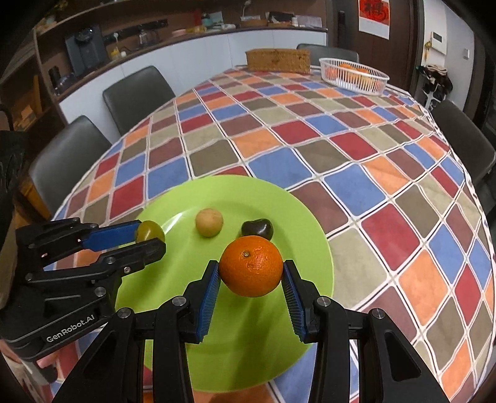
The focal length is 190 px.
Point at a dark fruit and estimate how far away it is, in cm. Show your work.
Location: (260, 227)
Edges: (242, 225), (273, 230)
Span in pixels = √((273 − 242)² + (230 − 225)²) = 31 px
Real span ≈ 2.9 cm
Distance = focal length × real span / span in pixels = 190 × 2.9 / 31 = 17.8 cm
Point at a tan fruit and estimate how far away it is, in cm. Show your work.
Location: (209, 221)
Edges: (209, 208), (209, 237)
Span in pixels = 237 − 208 = 29 px
Real span ≈ 2.9 cm
Distance = focal length × real span / span in pixels = 190 × 2.9 / 29 = 19.0 cm
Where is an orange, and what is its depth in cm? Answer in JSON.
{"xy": [250, 263], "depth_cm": 10.4}
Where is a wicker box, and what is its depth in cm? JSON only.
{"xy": [288, 60], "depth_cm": 55.0}
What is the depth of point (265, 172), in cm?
24.9
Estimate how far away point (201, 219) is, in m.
0.182
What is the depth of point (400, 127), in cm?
31.6
